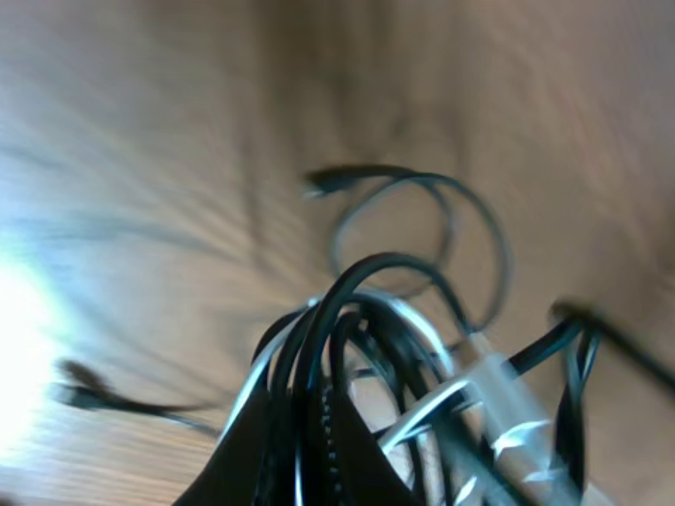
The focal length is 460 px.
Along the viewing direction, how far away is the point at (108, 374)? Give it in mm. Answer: 240 millimeters
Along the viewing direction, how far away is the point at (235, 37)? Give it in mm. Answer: 202 millimeters
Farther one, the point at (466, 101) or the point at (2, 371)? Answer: the point at (466, 101)
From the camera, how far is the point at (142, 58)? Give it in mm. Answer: 187 millimeters
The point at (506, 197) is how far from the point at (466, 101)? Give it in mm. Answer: 85 millimeters
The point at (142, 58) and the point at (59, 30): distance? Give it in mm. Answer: 32 millimeters
